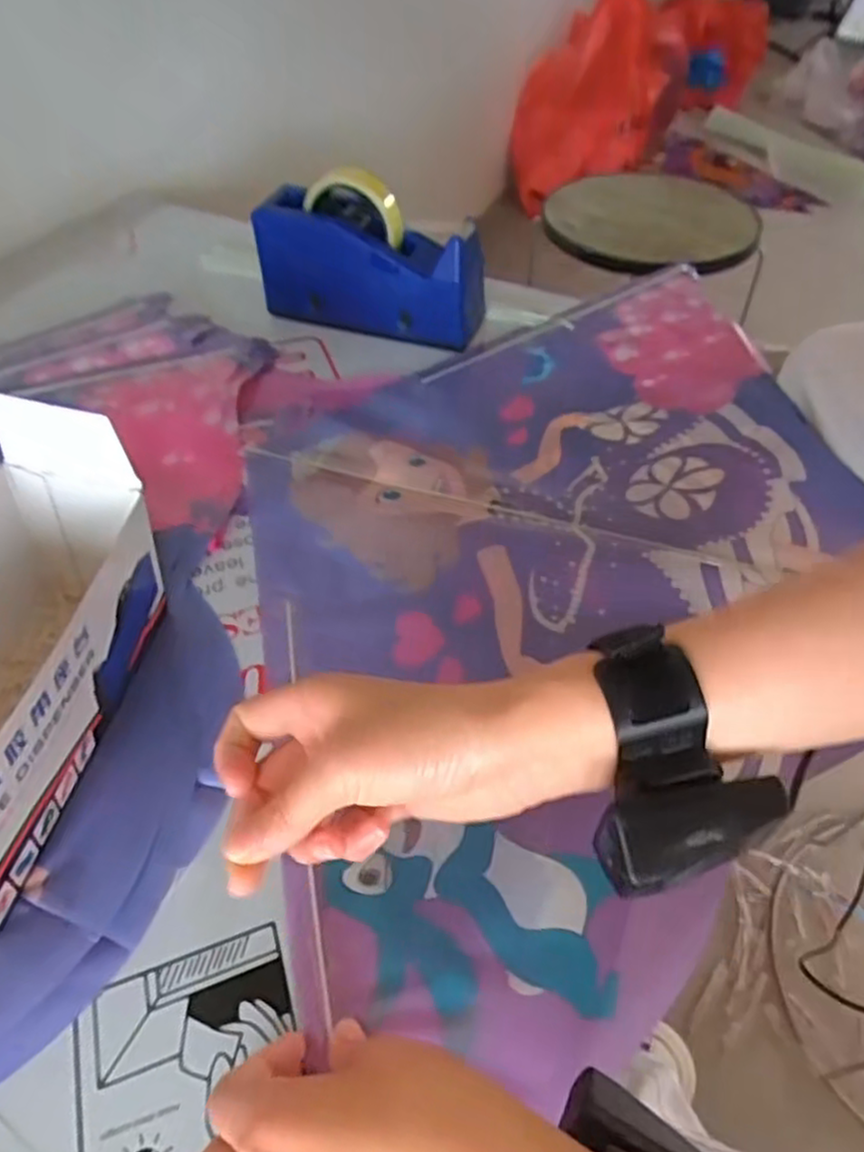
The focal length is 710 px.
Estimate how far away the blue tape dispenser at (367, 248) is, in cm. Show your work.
Opposite edges: (252, 227), (484, 273)
True size: about 21.7 cm
Apparent size = sqrt((484 - 252)^2 + (273 - 227)^2) = 237 px
Distance from the camera = focal length * true size / apparent size = 710 * 21.7 / 237 = 65.0 cm
